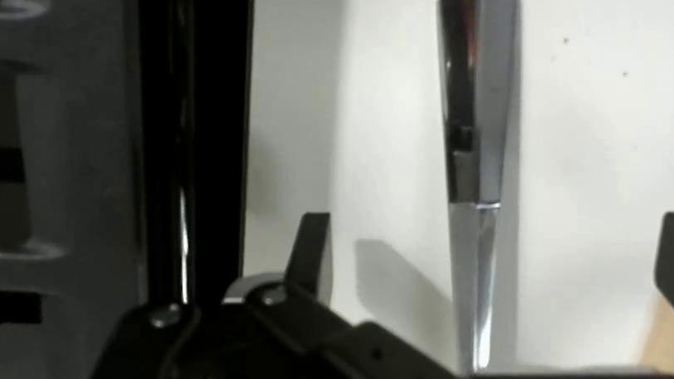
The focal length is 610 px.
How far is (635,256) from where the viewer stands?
0.18 m

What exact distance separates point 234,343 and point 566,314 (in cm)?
11.4

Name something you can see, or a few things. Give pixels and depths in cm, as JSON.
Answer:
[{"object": "stove", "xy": [89, 159], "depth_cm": 12.7}, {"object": "metal fork", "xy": [478, 101], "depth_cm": 15.6}]

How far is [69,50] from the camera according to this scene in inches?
4.65

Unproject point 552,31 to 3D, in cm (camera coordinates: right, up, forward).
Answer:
(5.5, 4.0, 15.0)

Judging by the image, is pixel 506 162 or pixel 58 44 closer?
pixel 58 44

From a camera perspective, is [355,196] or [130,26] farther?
[355,196]

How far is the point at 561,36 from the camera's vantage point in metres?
0.15

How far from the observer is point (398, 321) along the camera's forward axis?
7.36 inches

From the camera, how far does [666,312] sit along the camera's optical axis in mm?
183

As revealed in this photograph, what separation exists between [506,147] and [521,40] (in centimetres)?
2.9

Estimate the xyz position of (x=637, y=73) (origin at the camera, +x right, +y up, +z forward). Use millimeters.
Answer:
(80, 31, 154)

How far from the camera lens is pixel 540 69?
15.4 centimetres

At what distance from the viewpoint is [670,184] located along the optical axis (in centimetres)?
16.7

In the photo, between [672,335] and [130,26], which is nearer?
[130,26]

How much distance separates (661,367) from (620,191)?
6.5 cm

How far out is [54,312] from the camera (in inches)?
5.60

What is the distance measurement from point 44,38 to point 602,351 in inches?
6.92
